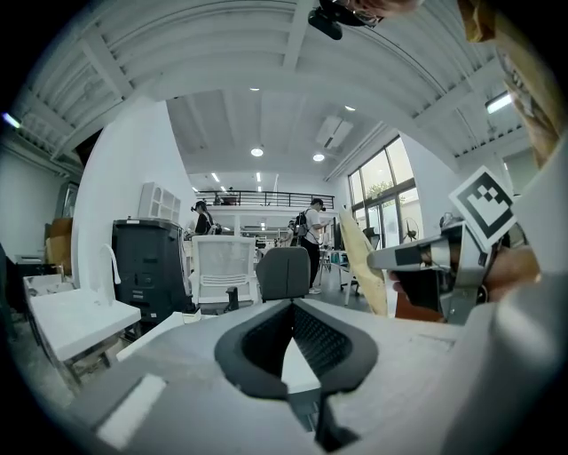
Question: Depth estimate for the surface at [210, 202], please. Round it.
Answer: 566 centimeters.

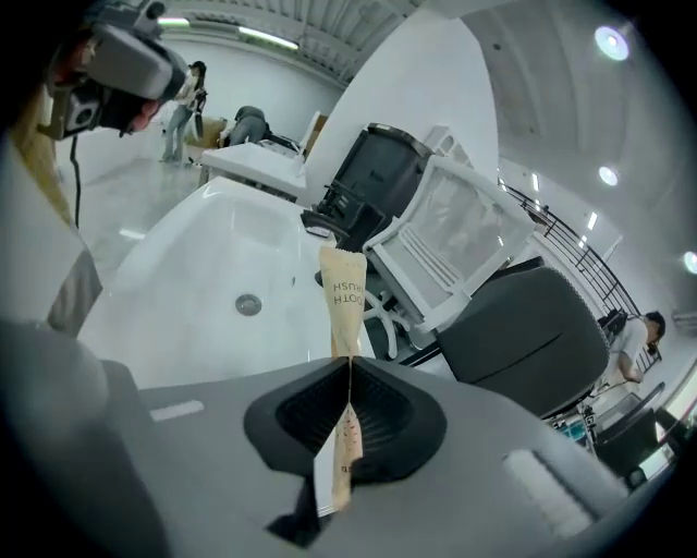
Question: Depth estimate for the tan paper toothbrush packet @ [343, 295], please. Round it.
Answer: 13 centimeters.

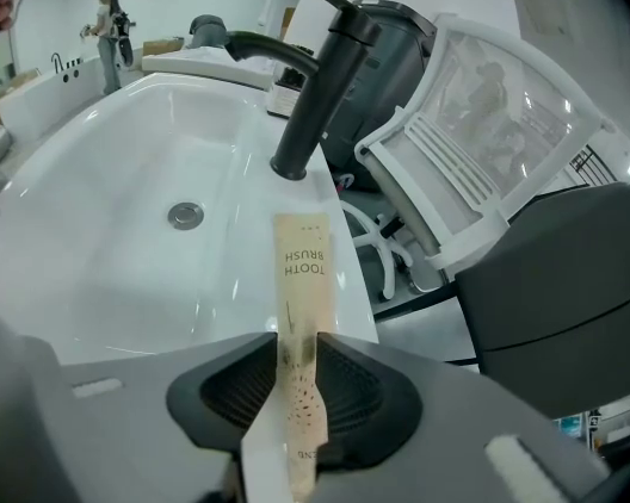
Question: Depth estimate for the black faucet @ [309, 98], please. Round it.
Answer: 13 centimeters.

